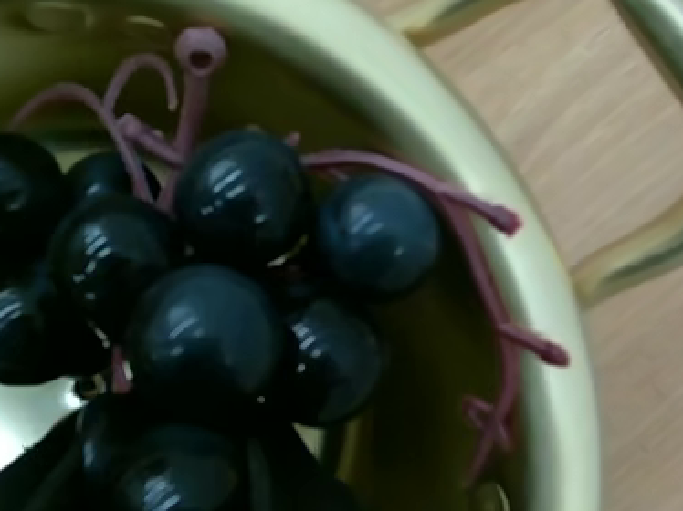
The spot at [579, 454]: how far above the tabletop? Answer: 8cm
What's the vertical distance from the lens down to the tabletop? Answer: 17cm
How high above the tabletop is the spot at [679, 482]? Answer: 0cm
